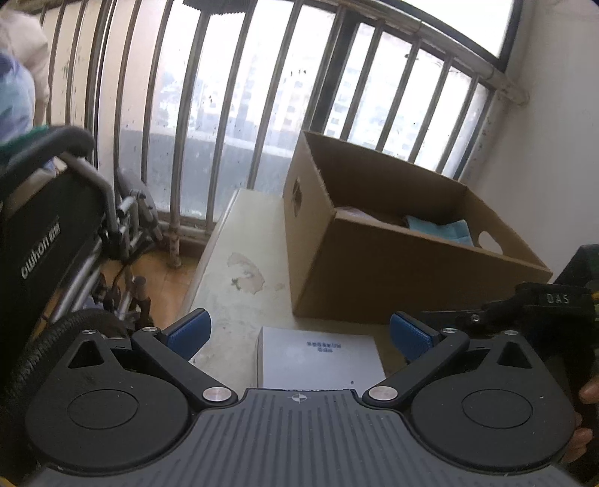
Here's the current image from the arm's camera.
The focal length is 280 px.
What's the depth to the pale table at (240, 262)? Roughly 11.3 inches.
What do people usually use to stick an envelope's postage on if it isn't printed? A postage stamp
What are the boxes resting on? They are resting on a pale, worn-looking surface beside a barred window.
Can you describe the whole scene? A gripper with blue-tipped fingers reaches towards a pale surface holding a flat whitish box and a larger open brown box with something light blue inside. A black wheeled chair stands on the left, and part of a hand shows at the right edge. Behind everything is a bright window with metal bars.
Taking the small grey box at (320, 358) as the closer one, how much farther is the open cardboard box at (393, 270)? Roughly 2.4 inches.
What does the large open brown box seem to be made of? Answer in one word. Cardboard
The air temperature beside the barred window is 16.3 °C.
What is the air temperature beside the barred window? 16.3 °C
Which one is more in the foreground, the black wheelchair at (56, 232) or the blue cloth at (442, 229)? The black wheelchair.
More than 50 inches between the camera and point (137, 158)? No.
